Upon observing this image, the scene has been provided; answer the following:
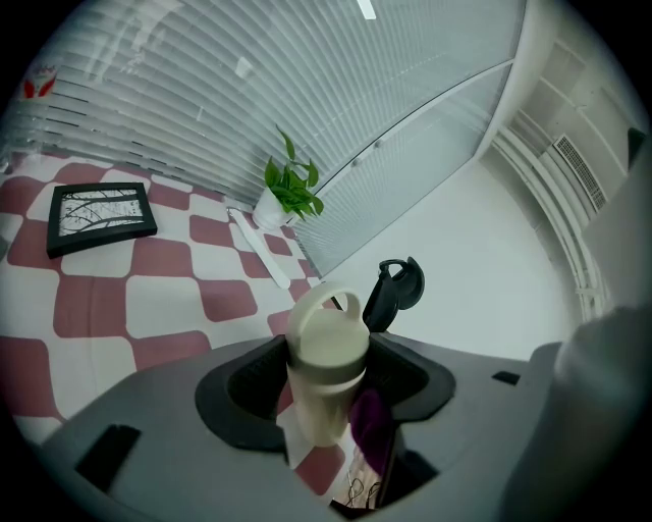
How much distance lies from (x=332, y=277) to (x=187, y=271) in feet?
5.303

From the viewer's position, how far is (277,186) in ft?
1.145

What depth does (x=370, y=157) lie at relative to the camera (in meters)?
0.543

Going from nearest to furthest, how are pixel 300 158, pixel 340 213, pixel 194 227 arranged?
pixel 194 227
pixel 300 158
pixel 340 213

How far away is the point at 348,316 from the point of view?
0.098 meters

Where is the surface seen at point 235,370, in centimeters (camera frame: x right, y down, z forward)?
(-3.4, 4.2, 4.5)

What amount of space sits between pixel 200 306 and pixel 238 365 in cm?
17.1

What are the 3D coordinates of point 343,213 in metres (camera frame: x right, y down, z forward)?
(0.090, -0.258, 0.832)

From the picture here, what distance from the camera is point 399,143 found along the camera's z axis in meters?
0.540

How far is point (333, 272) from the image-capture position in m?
1.744

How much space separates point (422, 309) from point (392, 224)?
94.9cm

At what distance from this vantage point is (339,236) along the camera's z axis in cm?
106.1

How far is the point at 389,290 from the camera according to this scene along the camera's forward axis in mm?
519

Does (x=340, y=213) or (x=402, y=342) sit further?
(x=340, y=213)

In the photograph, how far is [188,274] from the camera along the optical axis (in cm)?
17.1

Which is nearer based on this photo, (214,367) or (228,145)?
(214,367)

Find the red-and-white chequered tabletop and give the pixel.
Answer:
(92, 307)

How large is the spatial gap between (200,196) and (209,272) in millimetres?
202
